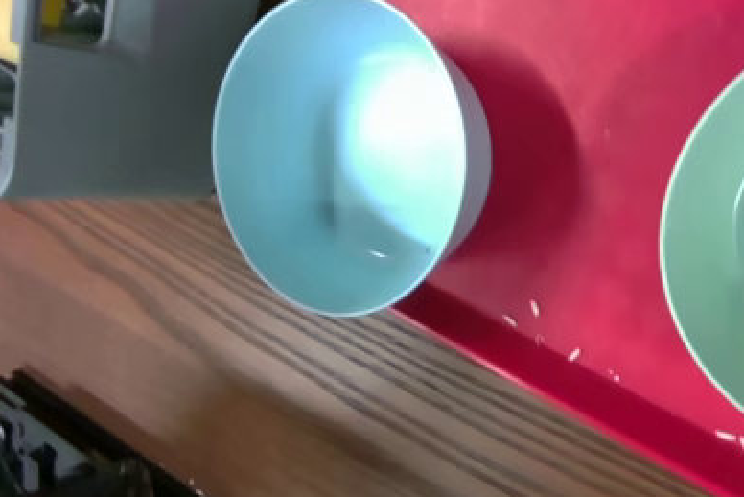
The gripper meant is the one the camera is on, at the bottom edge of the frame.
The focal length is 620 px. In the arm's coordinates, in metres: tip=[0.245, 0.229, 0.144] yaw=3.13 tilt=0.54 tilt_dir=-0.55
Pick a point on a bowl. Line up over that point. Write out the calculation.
Bowl: at (351, 139)
Going straight down, the gripper lands at: (642, 300)
Offset right in the image ~ -0.130 m
Offset up in the image ~ 0.060 m
Image right, in the arm's axes = (cos(yaw), sin(yaw)) = (cos(3.13), sin(3.13)) = (-1.000, 0.012)
Image up, in the arm's axes = (-sin(yaw), cos(yaw)) = (-0.012, -1.000)
Move = offset right * image right + offset up * image up = -0.130 * (-1.000, 0.012) + 0.060 * (-0.012, -1.000) = (0.129, -0.062) m
Target = tip + move = (0.245, 0.229) + (0.129, -0.062) = (0.374, 0.167) m
Distance to move = sqrt(0.129**2 + (-0.062)**2) = 0.143 m
Already lined up (within 0.02 m)? 0.143 >= 0.02, so no
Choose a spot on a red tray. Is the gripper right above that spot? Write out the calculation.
Red tray: at (599, 18)
Going straight down, the gripper lands at: (642, 300)
Offset right in the image ~ -0.021 m
Offset up in the image ~ 0.101 m
Image right, in the arm's axes = (cos(yaw), sin(yaw)) = (cos(3.13), sin(3.13)) = (-1.000, 0.012)
Image up, in the arm's axes = (-sin(yaw), cos(yaw)) = (-0.012, -1.000)
Move = offset right * image right + offset up * image up = -0.021 * (-1.000, 0.012) + 0.101 * (-0.012, -1.000) = (0.020, -0.101) m
Target = tip + move = (0.245, 0.229) + (0.020, -0.101) = (0.265, 0.128) m
Distance to move = sqrt(0.020**2 + (-0.101)**2) = 0.103 m
Lined up (within 0.02 m)? 0.103 >= 0.02, so no
